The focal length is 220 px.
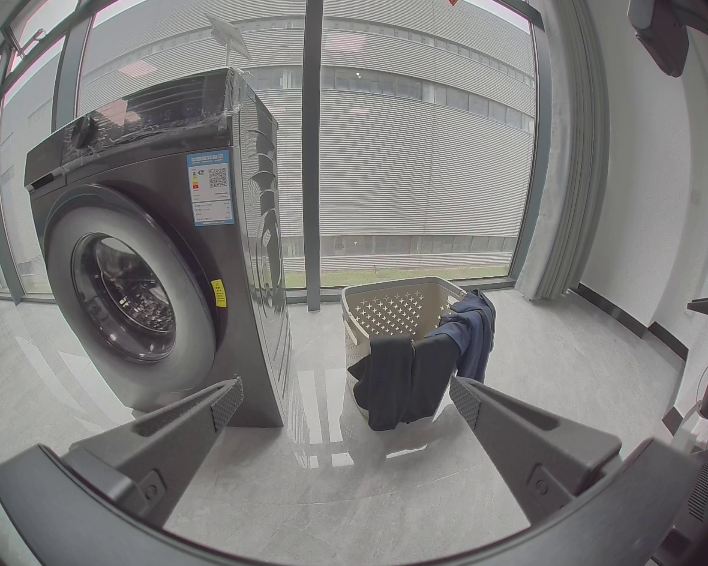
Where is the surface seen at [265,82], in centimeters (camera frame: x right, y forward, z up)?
(-37.9, 70.3, 87.7)

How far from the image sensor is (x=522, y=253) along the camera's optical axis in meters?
1.388

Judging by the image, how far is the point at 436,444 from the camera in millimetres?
552

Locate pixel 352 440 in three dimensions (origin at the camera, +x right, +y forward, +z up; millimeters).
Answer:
(2, 568, -454)

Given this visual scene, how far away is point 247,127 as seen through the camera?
0.963 ft

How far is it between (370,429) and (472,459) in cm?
31.3

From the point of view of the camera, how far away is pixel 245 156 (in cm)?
30.4

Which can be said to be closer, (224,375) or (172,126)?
(172,126)

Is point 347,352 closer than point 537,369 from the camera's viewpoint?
Yes

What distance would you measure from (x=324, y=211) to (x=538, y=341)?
1292 millimetres

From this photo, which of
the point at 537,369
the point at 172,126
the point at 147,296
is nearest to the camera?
the point at 172,126

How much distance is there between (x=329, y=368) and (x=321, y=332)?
214 millimetres

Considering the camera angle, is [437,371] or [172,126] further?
[437,371]

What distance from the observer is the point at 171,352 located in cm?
36.4

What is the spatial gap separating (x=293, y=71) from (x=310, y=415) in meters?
1.337

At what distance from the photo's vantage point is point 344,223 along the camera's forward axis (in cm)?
113.1

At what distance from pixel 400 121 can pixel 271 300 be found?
1.037 meters

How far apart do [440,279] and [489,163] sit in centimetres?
95.5

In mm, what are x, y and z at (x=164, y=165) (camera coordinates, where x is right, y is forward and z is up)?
(-278, 234, 170)

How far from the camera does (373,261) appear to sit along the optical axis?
126.4 centimetres

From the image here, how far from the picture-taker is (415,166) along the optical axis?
105.8 cm

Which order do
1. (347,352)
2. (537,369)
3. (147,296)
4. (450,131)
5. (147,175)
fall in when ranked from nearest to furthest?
1. (147,175)
2. (147,296)
3. (347,352)
4. (537,369)
5. (450,131)

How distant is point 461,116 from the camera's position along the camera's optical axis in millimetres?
965
